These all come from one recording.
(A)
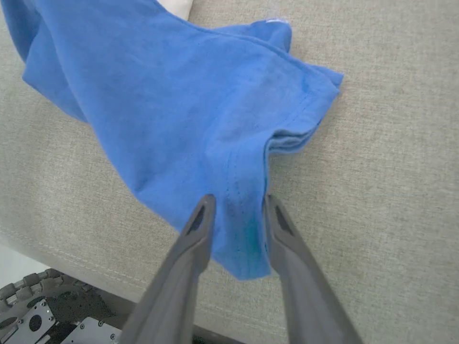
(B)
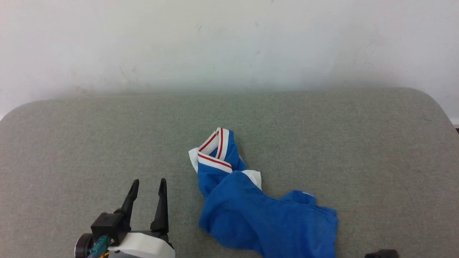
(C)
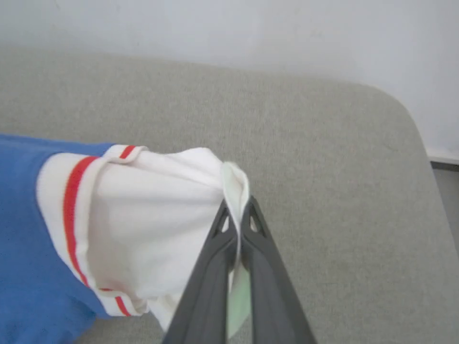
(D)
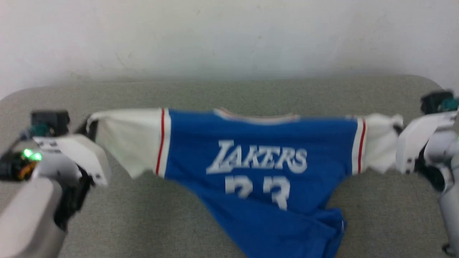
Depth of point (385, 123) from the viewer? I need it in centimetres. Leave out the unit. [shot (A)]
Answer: 14.9
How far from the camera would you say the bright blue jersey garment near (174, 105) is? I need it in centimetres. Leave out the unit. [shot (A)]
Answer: 17.2
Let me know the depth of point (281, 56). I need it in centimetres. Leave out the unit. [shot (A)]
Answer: 16.1
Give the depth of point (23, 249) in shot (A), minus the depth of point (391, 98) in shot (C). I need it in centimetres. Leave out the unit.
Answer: -14.1
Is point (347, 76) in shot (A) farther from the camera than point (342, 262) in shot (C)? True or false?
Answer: False.
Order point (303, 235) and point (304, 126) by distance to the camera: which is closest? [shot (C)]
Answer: point (303, 235)
